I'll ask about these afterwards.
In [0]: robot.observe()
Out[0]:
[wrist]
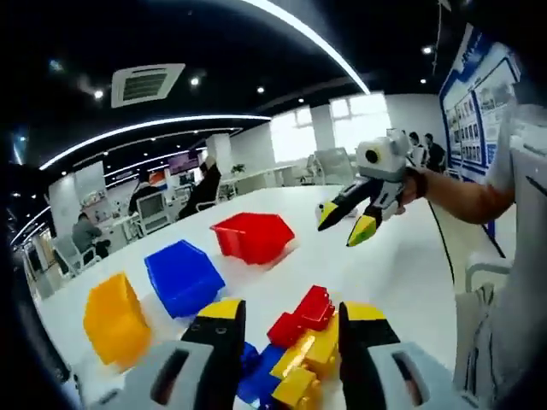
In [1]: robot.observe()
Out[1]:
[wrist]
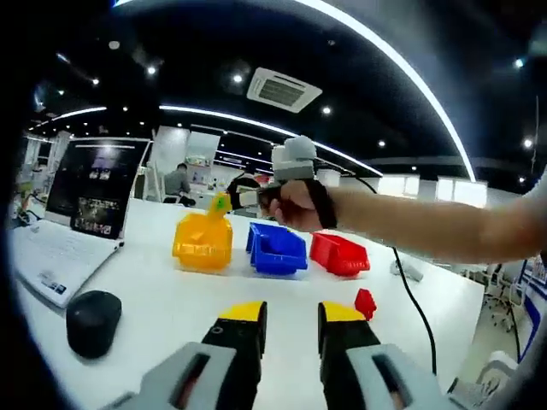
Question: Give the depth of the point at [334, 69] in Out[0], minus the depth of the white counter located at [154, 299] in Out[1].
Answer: 217.7 cm

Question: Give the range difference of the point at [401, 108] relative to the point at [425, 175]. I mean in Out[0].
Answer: 250.2 cm

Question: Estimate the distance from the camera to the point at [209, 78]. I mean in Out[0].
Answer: 200.1 cm

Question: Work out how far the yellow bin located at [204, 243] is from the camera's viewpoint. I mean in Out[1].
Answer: 32.3 cm

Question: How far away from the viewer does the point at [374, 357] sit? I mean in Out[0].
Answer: 4.7 cm

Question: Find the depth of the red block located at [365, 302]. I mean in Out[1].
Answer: 26.4 cm

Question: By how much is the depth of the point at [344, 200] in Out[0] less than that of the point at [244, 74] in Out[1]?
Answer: 165.8 cm

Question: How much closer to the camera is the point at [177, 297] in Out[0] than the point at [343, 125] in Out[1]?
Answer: 270.0 cm

